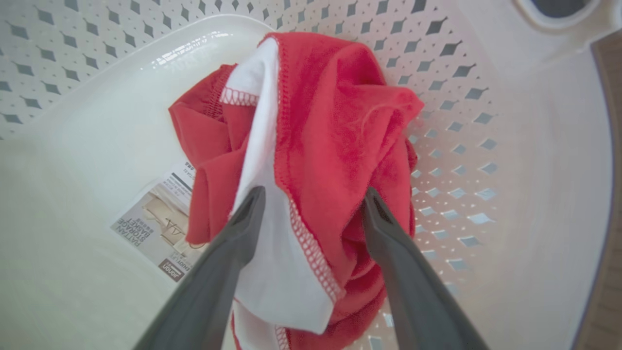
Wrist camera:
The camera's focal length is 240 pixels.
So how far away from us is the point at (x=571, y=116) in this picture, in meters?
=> I'd say 0.08 meters.
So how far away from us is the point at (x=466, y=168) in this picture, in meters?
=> I'd say 0.11 meters.
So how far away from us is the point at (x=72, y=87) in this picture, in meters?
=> I'd say 0.12 meters.
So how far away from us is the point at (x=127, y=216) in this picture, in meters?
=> I'd say 0.13 meters.
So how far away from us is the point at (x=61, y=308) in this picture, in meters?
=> I'd say 0.12 meters.
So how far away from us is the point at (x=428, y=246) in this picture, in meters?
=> I'd say 0.12 meters.
